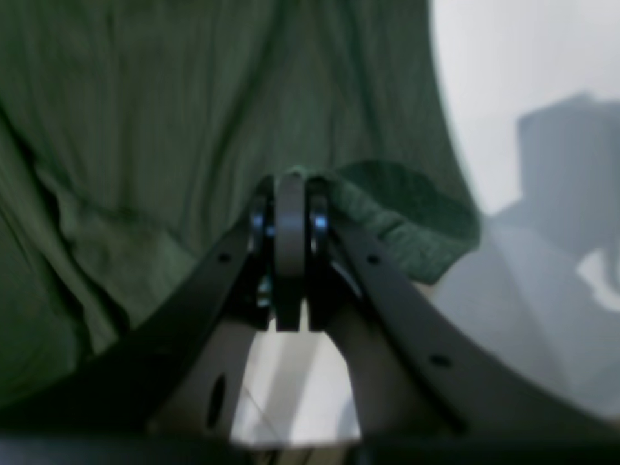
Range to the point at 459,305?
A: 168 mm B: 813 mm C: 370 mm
A
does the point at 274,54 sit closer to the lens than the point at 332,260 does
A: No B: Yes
A
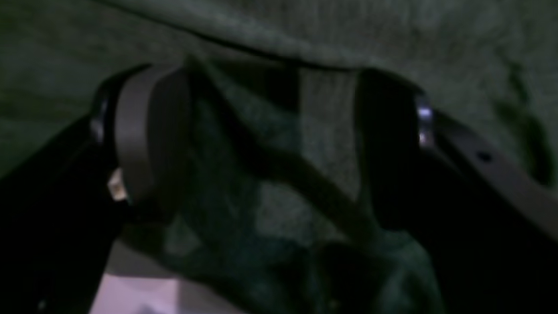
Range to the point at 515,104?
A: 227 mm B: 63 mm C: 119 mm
C
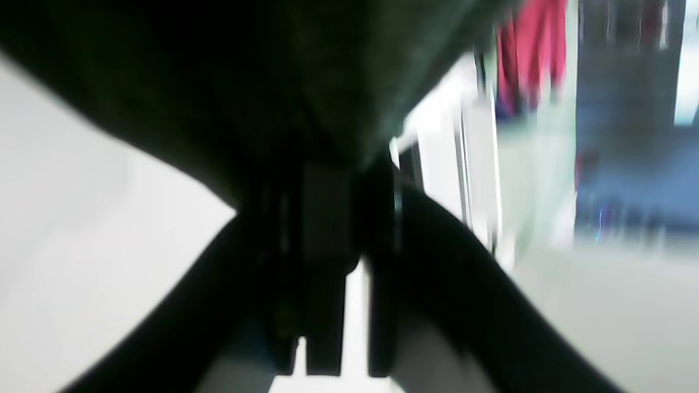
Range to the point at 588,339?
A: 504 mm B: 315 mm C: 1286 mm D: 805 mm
D
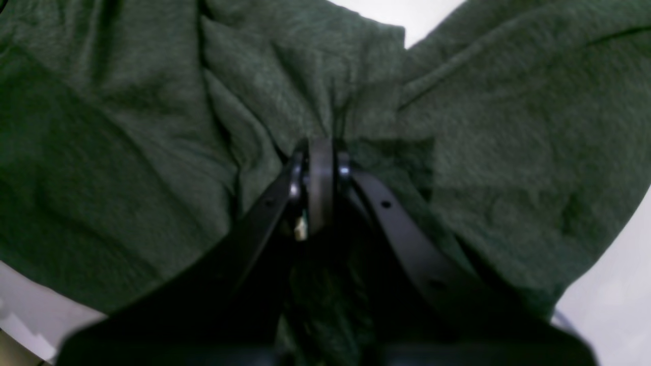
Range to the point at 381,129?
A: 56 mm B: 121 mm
B
